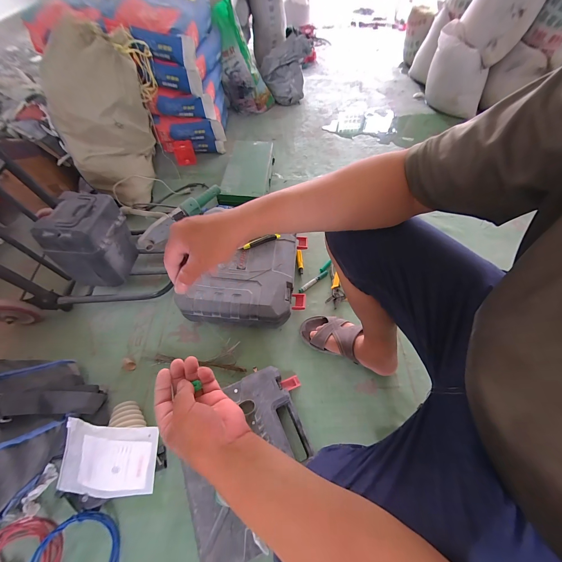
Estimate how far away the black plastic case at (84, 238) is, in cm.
69.2
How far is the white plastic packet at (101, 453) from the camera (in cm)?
52.7
